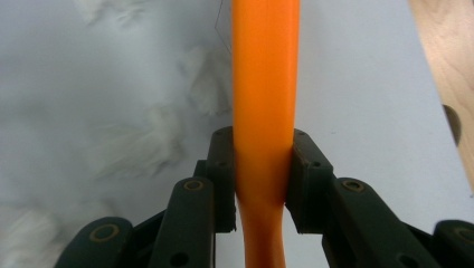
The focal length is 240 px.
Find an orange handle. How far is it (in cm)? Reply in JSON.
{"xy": [265, 19], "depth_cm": 7.4}
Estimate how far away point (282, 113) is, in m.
0.08
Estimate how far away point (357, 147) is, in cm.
17.4
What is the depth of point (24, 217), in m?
0.12
